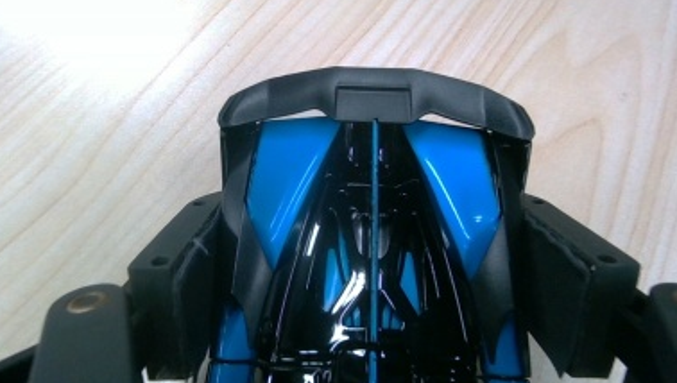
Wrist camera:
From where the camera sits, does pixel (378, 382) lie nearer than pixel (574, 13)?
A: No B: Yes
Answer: B
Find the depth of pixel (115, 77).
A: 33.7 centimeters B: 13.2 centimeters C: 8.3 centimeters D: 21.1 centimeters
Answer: B
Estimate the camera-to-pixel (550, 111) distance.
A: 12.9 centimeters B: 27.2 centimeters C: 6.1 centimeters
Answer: A
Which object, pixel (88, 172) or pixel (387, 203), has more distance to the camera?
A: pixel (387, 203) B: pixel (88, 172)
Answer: B
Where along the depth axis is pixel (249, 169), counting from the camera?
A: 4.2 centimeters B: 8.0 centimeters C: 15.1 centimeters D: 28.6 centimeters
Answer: B
